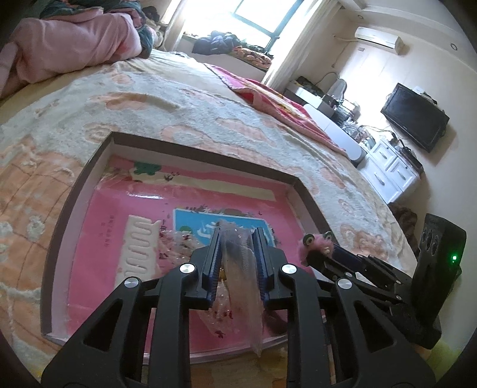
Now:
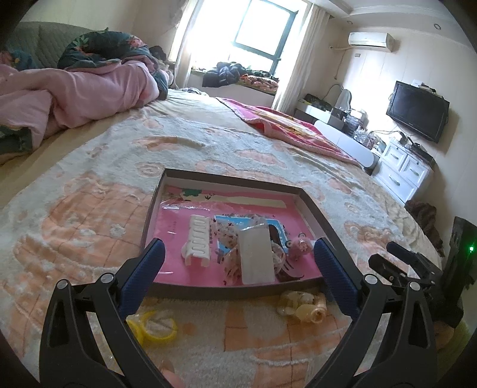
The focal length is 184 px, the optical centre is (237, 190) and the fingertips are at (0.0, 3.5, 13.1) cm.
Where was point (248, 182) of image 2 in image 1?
[228, 161]
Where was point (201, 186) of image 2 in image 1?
[162, 160]
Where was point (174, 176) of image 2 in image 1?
[125, 144]
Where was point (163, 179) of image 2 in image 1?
[107, 148]
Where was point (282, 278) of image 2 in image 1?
[271, 322]
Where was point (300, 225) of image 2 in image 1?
[292, 229]
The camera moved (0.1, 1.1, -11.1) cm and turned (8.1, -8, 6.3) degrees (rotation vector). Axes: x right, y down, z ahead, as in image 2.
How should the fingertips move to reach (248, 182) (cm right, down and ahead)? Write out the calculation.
Match in image 1: (228, 161)
Lens distortion: small
Corrected for the turn = (228, 161) rotated by (-8.1, 8, -6.3) degrees = (252, 187)
Parallax in y = 187 - 182 = 5 px, too small to triangulate
Estimated depth ~ 37.2 cm
Right of the camera = (x - centre x) * depth / focal length = (248 - 237) * 37.2 / 184 = 2.2 cm
Down from the camera = (y - centre y) * depth / focal length = (182 - 190) * 37.2 / 184 = -1.6 cm
From the fingertips = (right, down, depth) - fingertips = (2.2, -1.6, 37.2) - (0.0, 3.5, 13.1) = (2.2, -5.1, 24.1) cm
Between the fingers? no
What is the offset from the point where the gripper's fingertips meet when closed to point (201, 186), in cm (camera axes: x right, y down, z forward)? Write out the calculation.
Match in image 1: (162, 160)
Lens distortion: too large to triangulate
Estimated depth ~ 35.1 cm
Right of the camera = (x - centre x) * depth / focal length = (201 - 237) * 35.1 / 184 = -6.9 cm
Down from the camera = (y - centre y) * depth / focal length = (186 - 190) * 35.1 / 184 = -0.8 cm
From the fingertips = (right, down, depth) - fingertips = (-6.9, -0.8, 35.1) - (0.0, 3.5, 13.1) = (-6.9, -4.3, 22.0) cm
Between the fingers? no
